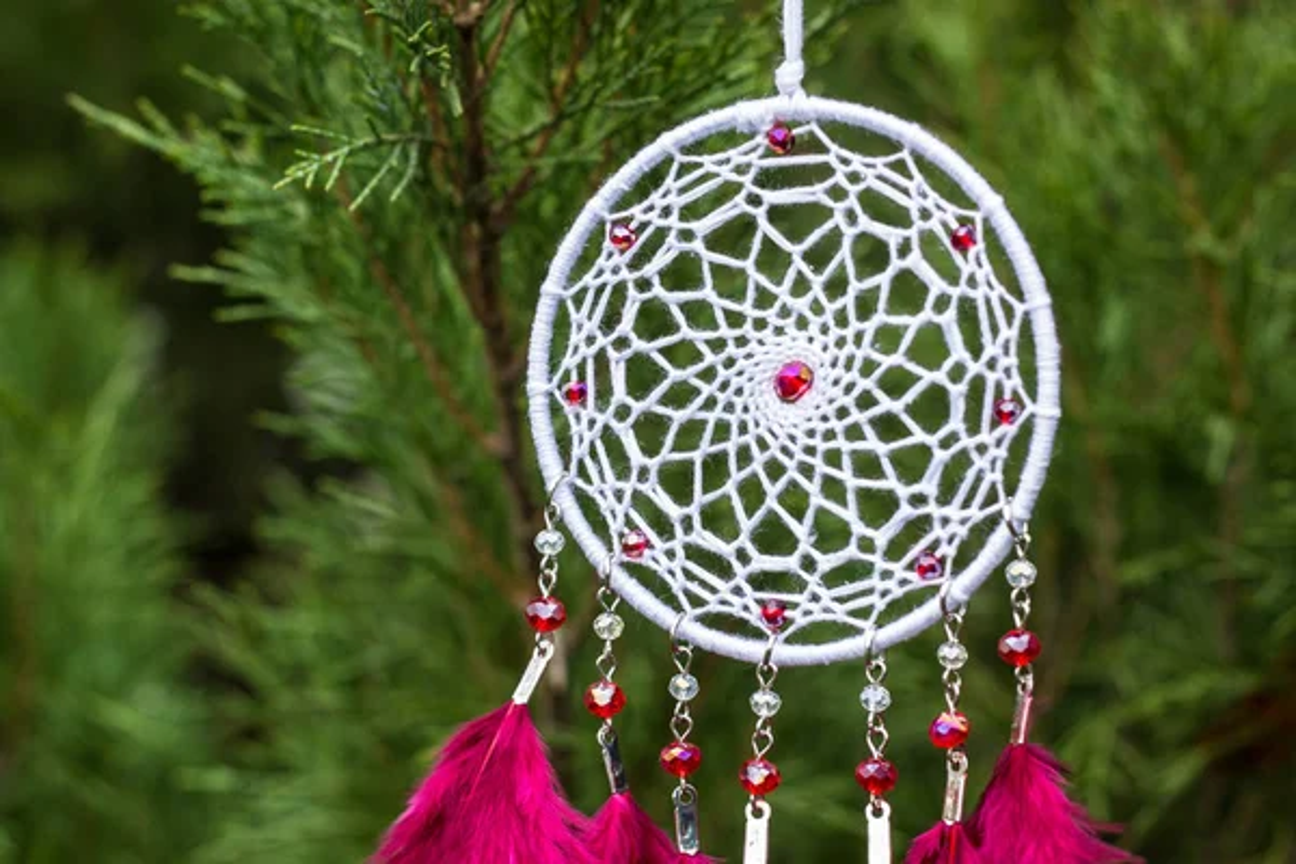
Input: Ignore everything else; how wide is the hanging strand at (681,744)?
Output: Around 8 millimeters across.
Input: Before I do anything, I need to know how wide the white hoop at (1037,329) is.
Output: Maybe 107 millimeters.
Input: Estimate the true distance between the white hoop at (1037,329) and the hanging strand at (681,744).
Output: Best guess: 112 millimeters.
Input: please estimate depth for the hanging strand at (681,744)
Output: 428 millimeters from the camera.
